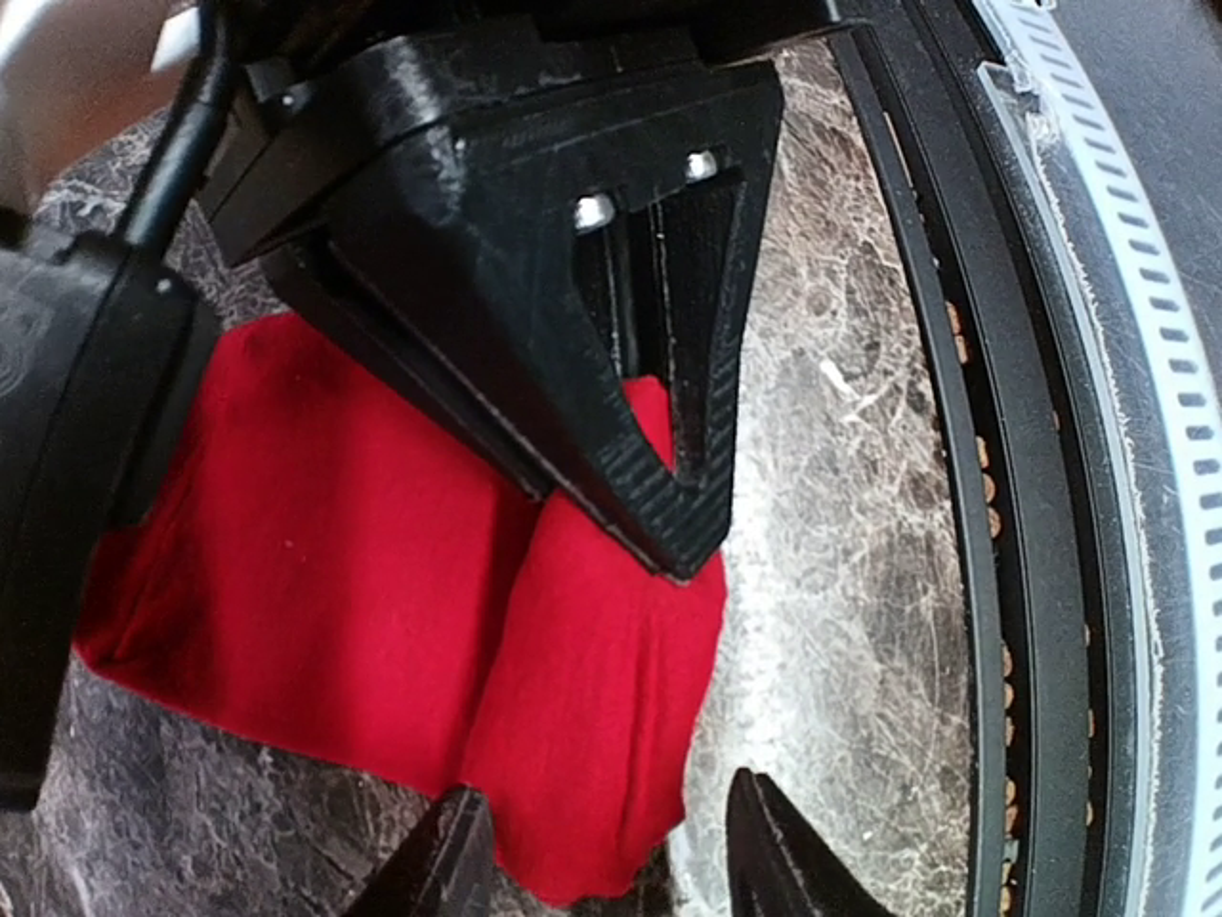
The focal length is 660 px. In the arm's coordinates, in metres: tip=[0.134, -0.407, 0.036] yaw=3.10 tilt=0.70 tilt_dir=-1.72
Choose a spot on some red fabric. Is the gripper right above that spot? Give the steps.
Red fabric: at (337, 591)
Spot straight below the gripper: (609, 802)
Gap right in the image ≈ -0.048 m
Gap up in the image ≈ 0.034 m
Image right, in the arm's axes = (cos(yaw), sin(yaw)) = (cos(3.10), sin(3.10)) = (-0.999, 0.042)
Image up, in the arm's axes = (-sin(yaw), cos(yaw)) = (-0.042, -0.999)
Move = gap right × image right + gap up × image up = -0.048 × (-0.999, 0.042) + 0.034 × (-0.042, -0.999) = (0.047, -0.036) m
Goal = tip + move = (0.134, -0.407) + (0.047, -0.036) = (0.181, -0.443) m
Distance to move = √(0.047² + (-0.036)²) = 0.059 m
Lined up (within 0.02 m)? 0.059 ≥ 0.02, so no
